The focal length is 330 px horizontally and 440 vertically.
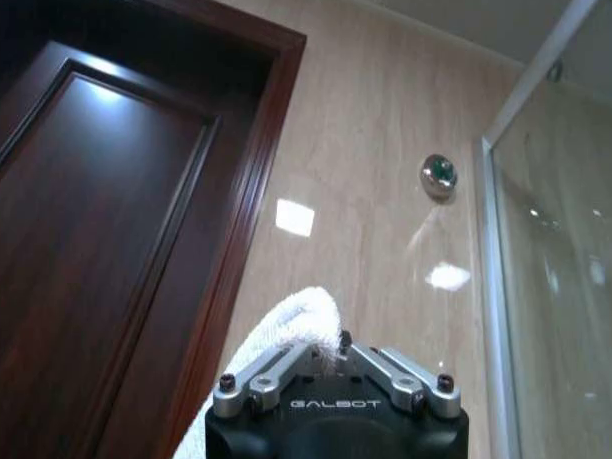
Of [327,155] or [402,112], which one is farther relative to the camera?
[402,112]

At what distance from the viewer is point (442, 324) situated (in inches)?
25.33

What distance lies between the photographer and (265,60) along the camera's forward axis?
895mm

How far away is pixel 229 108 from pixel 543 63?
0.762 meters

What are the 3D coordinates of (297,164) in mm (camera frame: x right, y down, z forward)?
(-19, -113, 752)

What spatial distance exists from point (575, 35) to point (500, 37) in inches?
17.57

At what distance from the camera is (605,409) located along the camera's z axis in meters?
0.466

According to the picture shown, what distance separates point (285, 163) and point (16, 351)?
1.927 feet

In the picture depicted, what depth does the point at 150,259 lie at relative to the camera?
0.710 m

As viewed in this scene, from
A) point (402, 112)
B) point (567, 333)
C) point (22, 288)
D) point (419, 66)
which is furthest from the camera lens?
point (419, 66)

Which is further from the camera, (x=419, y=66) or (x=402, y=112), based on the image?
(x=419, y=66)

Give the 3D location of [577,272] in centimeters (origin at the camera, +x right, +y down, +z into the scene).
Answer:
(46.5, 5.5, 54.6)

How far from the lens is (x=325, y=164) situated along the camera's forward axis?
76.5 cm

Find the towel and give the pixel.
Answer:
[296, 321]

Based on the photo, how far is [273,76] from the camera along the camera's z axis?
0.845 metres

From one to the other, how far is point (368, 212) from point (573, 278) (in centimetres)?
37.8

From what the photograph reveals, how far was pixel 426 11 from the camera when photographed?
1.019 meters

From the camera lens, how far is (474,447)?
1.773ft
